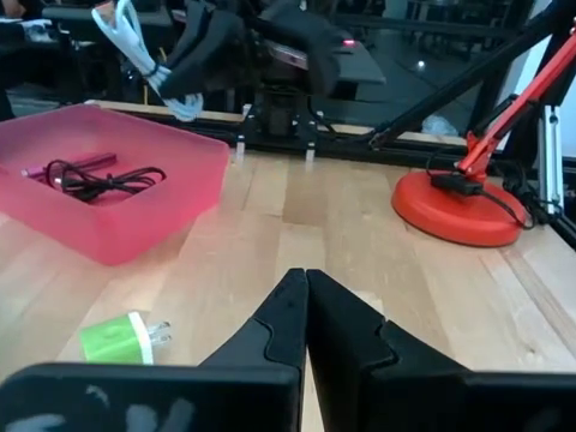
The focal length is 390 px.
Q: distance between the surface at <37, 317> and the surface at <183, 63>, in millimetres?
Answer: 223
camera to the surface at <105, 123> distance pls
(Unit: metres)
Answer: 0.515
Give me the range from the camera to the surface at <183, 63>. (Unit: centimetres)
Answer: 29.4
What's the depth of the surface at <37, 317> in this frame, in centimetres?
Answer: 27.5
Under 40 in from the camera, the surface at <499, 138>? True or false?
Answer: True.
